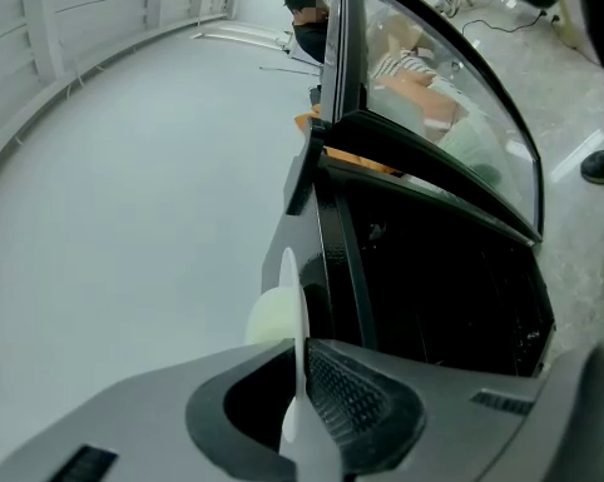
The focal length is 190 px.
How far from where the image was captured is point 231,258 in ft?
2.15

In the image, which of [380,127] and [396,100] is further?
[396,100]

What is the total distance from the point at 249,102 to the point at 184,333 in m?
1.50

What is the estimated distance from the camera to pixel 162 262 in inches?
22.13

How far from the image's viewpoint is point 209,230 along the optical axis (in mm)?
674

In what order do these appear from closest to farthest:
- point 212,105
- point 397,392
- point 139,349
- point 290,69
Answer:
point 397,392, point 139,349, point 212,105, point 290,69

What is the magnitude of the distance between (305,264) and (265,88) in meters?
1.86

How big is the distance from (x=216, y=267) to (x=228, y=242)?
0.11 meters

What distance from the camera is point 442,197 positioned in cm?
26.2

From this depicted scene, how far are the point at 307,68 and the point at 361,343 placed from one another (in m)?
2.93

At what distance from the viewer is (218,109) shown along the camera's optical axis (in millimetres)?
1053

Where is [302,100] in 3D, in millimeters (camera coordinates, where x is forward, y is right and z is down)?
(1454, 10, -1240)

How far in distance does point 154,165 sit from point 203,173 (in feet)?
0.82

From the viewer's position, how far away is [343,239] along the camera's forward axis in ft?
0.49

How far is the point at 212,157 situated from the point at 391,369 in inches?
40.67

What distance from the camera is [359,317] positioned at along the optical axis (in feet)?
0.40

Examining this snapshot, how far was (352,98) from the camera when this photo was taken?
0.13m

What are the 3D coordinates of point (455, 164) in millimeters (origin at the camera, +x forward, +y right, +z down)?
(185, 185, -93)

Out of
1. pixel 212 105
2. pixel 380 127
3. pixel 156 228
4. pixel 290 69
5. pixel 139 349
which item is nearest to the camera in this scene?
pixel 380 127

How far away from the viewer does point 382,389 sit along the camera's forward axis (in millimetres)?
50

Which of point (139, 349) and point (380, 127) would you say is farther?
point (139, 349)

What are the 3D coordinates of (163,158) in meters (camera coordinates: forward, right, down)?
(0.751, -0.666, -0.404)

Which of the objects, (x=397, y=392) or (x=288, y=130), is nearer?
(x=397, y=392)
